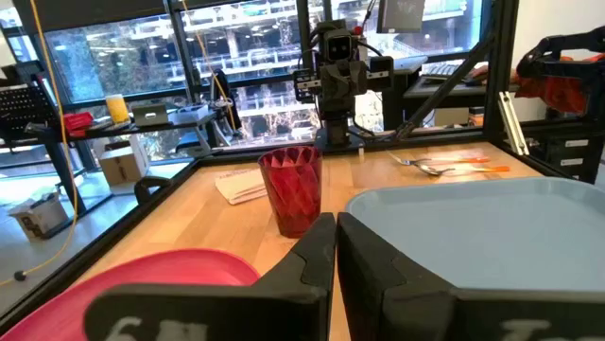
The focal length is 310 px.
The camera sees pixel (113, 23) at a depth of 3.08 m.
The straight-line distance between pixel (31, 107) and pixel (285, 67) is 2.05 m.
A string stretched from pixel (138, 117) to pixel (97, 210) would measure 1.36 m.
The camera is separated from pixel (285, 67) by 3.11 m.
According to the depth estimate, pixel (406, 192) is 0.51 m from the camera.
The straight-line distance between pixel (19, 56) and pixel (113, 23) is 0.99 m.
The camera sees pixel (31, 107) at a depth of 2.02 m.
